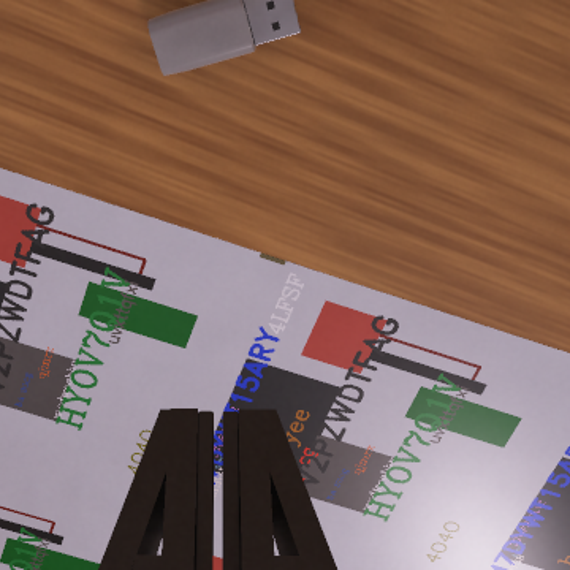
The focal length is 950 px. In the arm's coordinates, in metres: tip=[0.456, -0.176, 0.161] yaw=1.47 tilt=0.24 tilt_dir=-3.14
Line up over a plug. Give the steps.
Plug: pixel (219, 30)
Where the gripper would land: (234, 72)
Gap right in the image ≈ -0.004 m
Gap up in the image ≈ 0.014 m
Image right, in the arm's axes = (cos(yaw), sin(yaw)) = (cos(1.47), sin(1.47)) = (0.101, 0.995)
Image up, in the arm's axes = (-sin(yaw), cos(yaw)) = (-0.995, 0.101)
Move = gap right · image right + gap up · image up = -0.004 · (0.101, 0.995) + 0.014 · (-0.995, 0.101) = (-0.014, -0.003) m
New position = tip + move = (0.456, -0.176) + (-0.014, -0.003) = (0.442, -0.179) m
Length of the move = √((-0.014)² + (-0.003)²) = 0.014 m
Lined up already (within 0.02 m)? 0.014 < 0.02, so yes
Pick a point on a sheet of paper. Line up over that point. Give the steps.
Sheet of paper: pixel (48, 363)
Where the gripper would land: (234, 72)
Gap right in the image ≈ -0.058 m
Gap up in the image ≈ -0.091 m
Image right, in the arm's axes = (cos(yaw), sin(yaw)) = (cos(1.47), sin(1.47)) = (0.101, 0.995)
Image up, in the arm's axes = (-sin(yaw), cos(yaw)) = (-0.995, 0.101)
Move = gap right · image right + gap up · image up = -0.058 · (0.101, 0.995) + (-0.091) · (-0.995, 0.101) = (0.085, -0.067) m
New position = tip + move = (0.456, -0.176) + (0.085, -0.067) = (0.541, -0.243) m
Length of the move = √(0.085² + (-0.067)²) = 0.108 m
Lined up already (within 0.02 m)? 0.108 ≥ 0.02, so no
